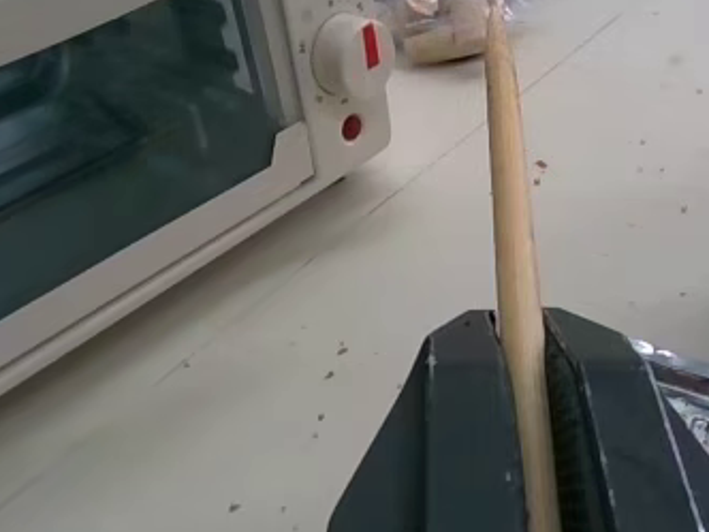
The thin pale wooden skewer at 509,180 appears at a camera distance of 115 millimeters.
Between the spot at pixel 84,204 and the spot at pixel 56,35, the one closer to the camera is the spot at pixel 56,35.
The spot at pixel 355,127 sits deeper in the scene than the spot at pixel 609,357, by 335 millimeters.
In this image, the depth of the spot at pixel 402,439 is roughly 74 millimeters.
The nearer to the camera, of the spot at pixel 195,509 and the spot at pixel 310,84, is the spot at pixel 195,509.
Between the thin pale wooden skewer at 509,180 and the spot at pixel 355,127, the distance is 303 millimeters.
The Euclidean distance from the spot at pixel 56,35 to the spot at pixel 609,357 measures 208 millimeters.
